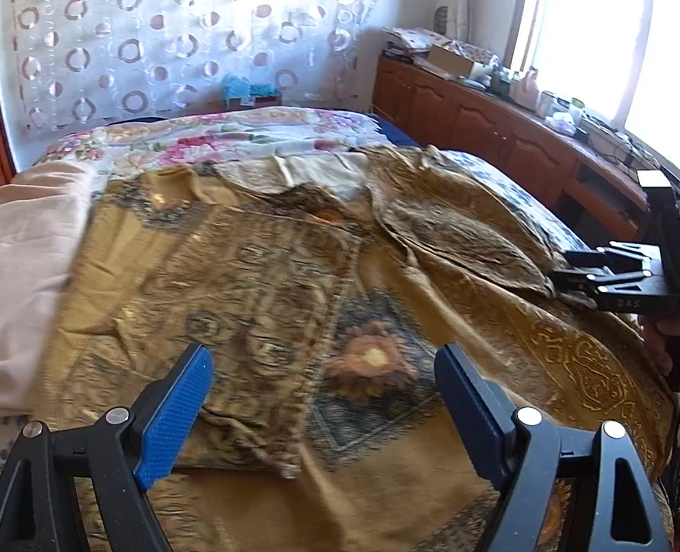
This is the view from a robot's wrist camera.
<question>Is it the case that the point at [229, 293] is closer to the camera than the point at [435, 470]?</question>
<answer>no</answer>
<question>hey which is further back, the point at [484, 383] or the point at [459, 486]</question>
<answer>the point at [459, 486]</answer>
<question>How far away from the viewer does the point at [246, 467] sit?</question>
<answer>13.3 cm</answer>
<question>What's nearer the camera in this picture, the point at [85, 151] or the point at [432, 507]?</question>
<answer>the point at [432, 507]</answer>
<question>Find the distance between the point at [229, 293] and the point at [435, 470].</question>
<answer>16.1 cm</answer>
